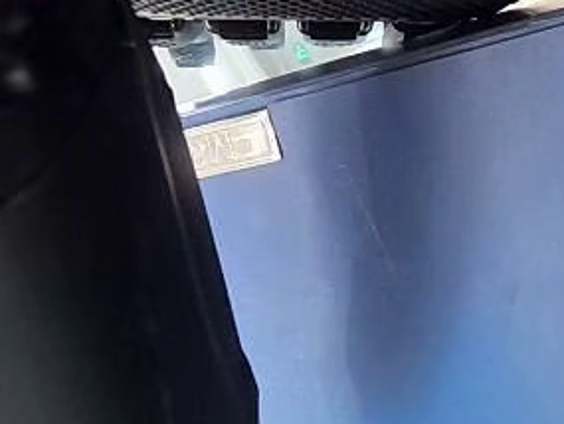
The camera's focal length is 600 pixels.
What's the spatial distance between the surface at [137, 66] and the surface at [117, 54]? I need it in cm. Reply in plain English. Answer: The Euclidean distance from the surface at [137, 66] to the surface at [117, 54] measures 0.4 centimeters.
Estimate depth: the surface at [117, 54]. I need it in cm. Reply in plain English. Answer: The range from the camera to the surface at [117, 54] is 6.4 centimeters.
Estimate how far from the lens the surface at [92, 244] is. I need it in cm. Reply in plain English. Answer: The surface at [92, 244] appears at a camera distance of 6.1 centimeters.
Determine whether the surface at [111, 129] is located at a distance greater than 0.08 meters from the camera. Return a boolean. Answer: False
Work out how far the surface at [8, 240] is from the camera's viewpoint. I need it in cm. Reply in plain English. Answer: The camera is separated from the surface at [8, 240] by 5.5 centimeters.
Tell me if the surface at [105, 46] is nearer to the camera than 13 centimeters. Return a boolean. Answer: True
